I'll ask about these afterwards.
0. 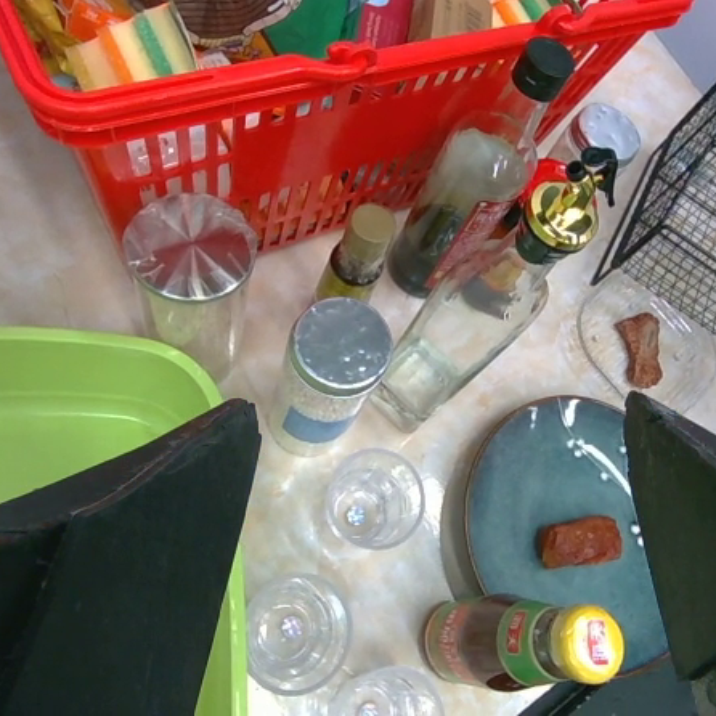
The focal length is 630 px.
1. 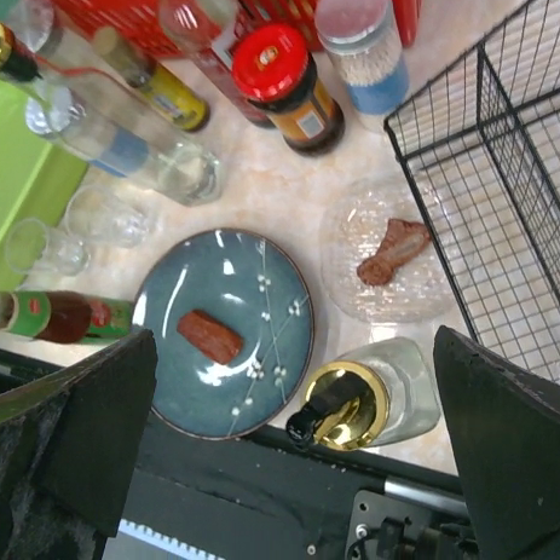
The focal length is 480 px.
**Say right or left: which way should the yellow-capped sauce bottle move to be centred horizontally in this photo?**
Right

